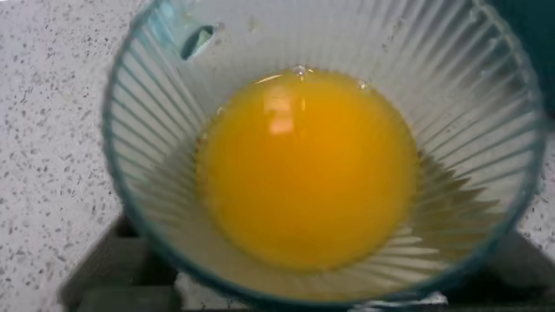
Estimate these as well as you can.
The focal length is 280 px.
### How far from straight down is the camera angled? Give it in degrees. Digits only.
22

